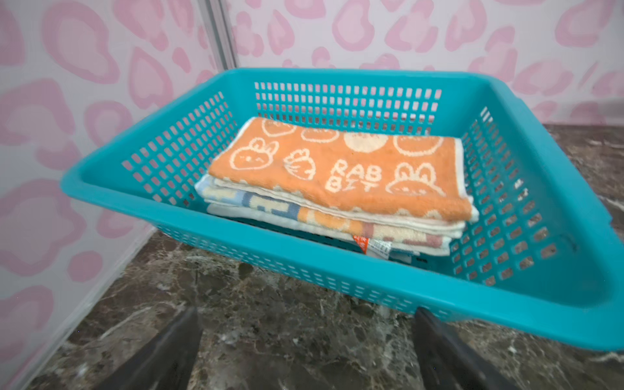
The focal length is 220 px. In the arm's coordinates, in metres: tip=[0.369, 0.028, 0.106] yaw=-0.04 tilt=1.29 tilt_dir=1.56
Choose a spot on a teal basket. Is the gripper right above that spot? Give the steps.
Teal basket: pixel (531, 271)
Going straight down, the gripper lands at: (311, 374)
Offset right in the picture: about 0.127 m
Offset up in the picture: about 0.027 m
Picture right, in the arm's axes = (cos(yaw), sin(yaw)) = (cos(-0.04), sin(-0.04)) = (0.999, -0.040)
Picture up, in the arm's axes = (-sin(yaw), cos(yaw)) = (0.040, 0.999)
Move = offset right * picture right + offset up * picture up = 0.127 * (0.999, -0.040) + 0.027 * (0.040, 0.999) = (0.128, 0.022) m
New position = tip + move = (0.369, 0.028) + (0.128, 0.022) = (0.497, 0.050) m
Distance to move = sqrt(0.128^2 + 0.022^2) = 0.130 m
Lined up (within 0.02 m)? 0.130 >= 0.02, so no
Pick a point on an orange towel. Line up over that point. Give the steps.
Orange towel: pixel (375, 174)
Going straight down, the gripper lands at: (311, 374)
Offset right in the picture: about 0.074 m
Offset up in the picture: about 0.147 m
Picture right, in the arm's axes = (cos(yaw), sin(yaw)) = (cos(-0.04), sin(-0.04)) = (0.999, -0.040)
Picture up, in the arm's axes = (-sin(yaw), cos(yaw)) = (0.040, 0.999)
Move = offset right * picture right + offset up * picture up = 0.074 * (0.999, -0.040) + 0.147 * (0.040, 0.999) = (0.080, 0.144) m
New position = tip + move = (0.369, 0.028) + (0.080, 0.144) = (0.449, 0.172) m
Distance to move = sqrt(0.080^2 + 0.144^2) = 0.165 m
Lined up before moving (within 0.02 m)? 0.165 >= 0.02, so no
